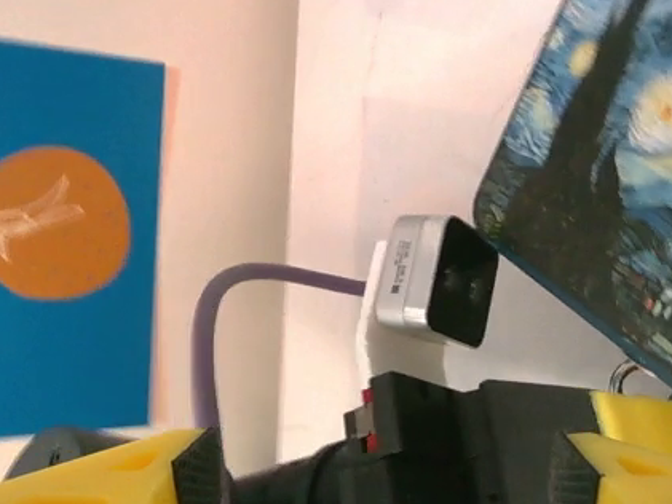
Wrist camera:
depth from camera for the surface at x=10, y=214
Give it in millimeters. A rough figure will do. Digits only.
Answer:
663
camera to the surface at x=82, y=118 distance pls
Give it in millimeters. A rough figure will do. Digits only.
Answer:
685
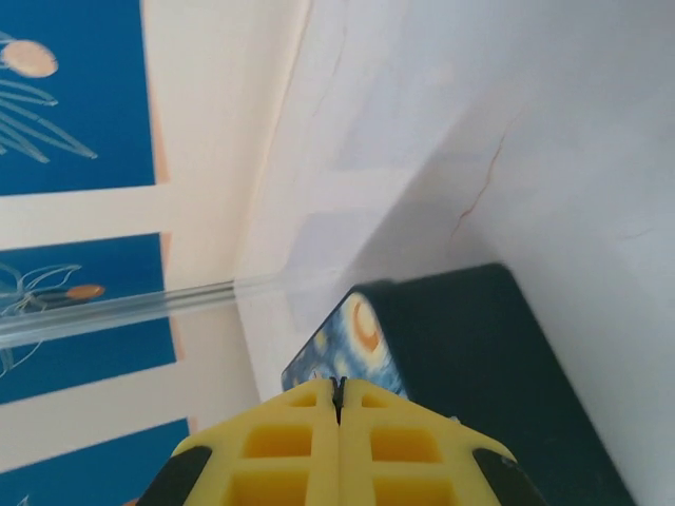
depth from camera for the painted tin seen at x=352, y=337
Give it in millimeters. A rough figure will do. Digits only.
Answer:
178
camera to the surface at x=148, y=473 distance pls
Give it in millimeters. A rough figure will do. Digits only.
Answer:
719
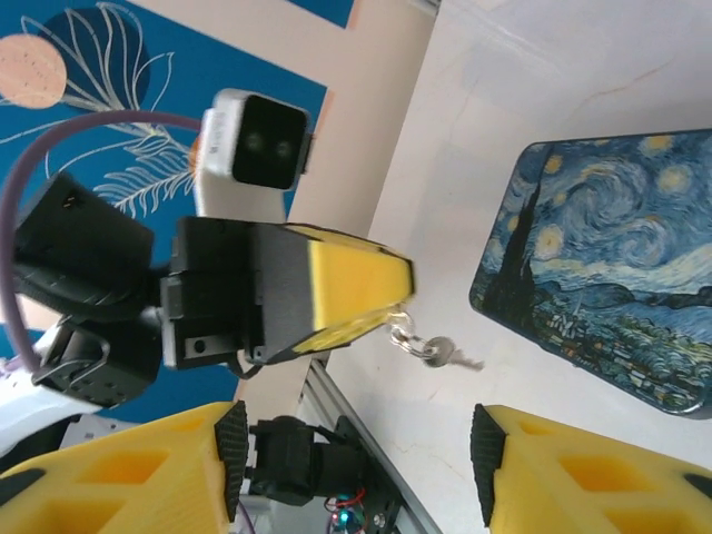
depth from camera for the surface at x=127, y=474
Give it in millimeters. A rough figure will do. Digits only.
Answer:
73
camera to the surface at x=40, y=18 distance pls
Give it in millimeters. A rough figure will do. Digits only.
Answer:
632
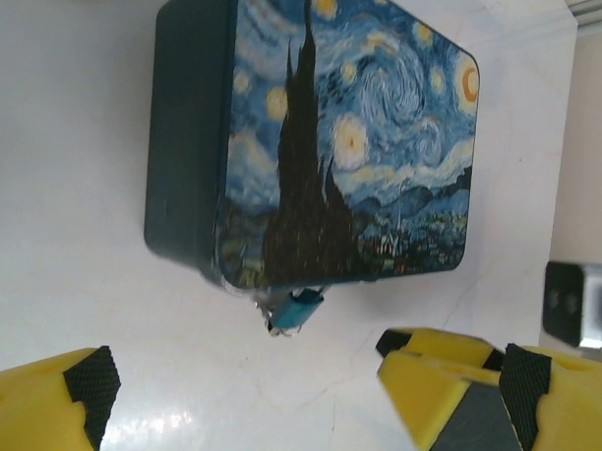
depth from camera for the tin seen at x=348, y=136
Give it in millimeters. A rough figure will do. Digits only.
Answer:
172
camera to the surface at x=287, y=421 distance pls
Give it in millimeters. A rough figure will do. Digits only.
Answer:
254
